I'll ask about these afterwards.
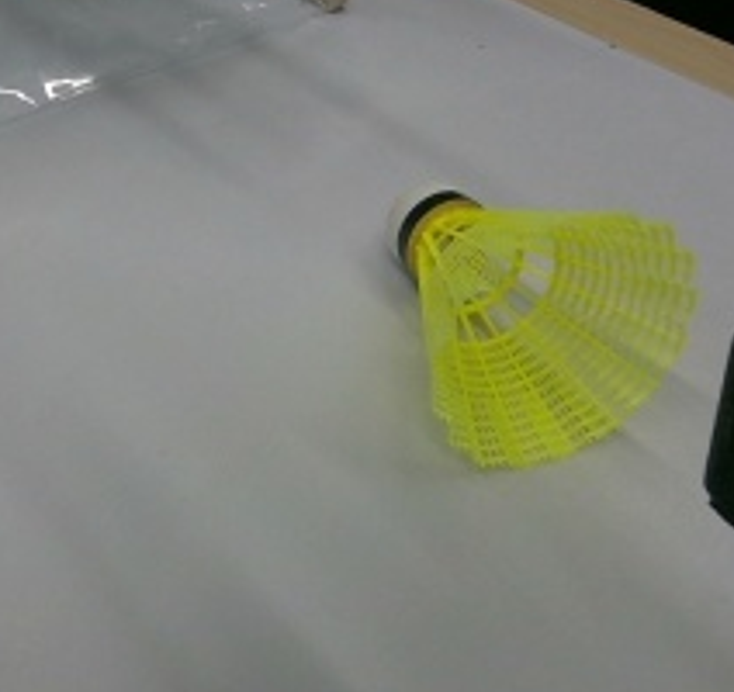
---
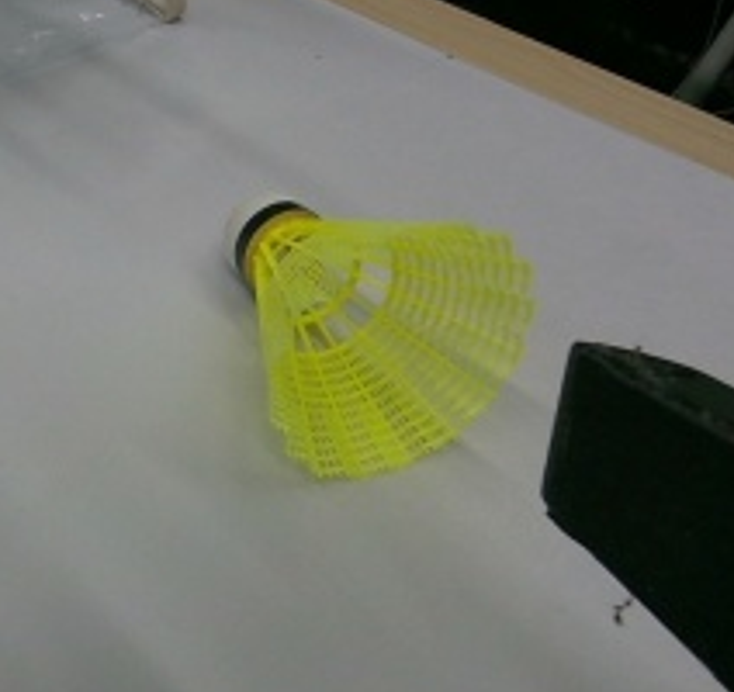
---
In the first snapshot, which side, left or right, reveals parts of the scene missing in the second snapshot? left
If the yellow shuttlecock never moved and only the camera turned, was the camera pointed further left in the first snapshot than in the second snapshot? yes
